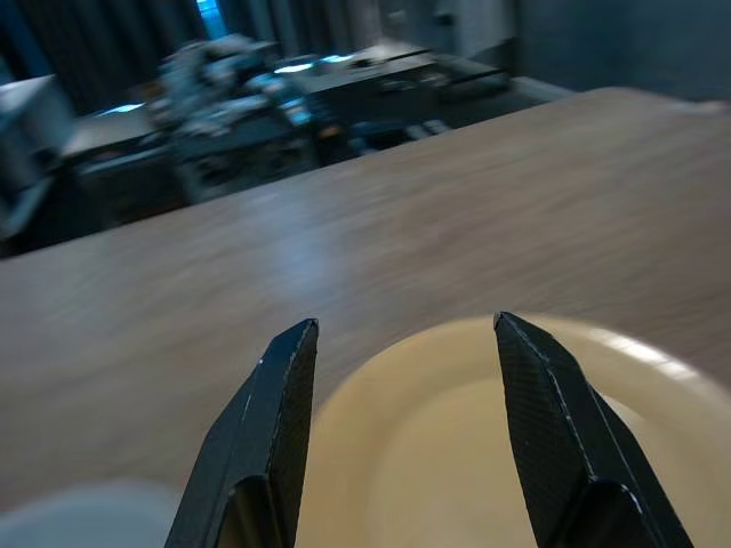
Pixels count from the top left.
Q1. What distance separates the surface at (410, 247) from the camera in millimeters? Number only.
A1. 366

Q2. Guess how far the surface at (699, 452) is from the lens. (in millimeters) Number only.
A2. 190

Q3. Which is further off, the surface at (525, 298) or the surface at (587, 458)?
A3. surface at (525, 298)

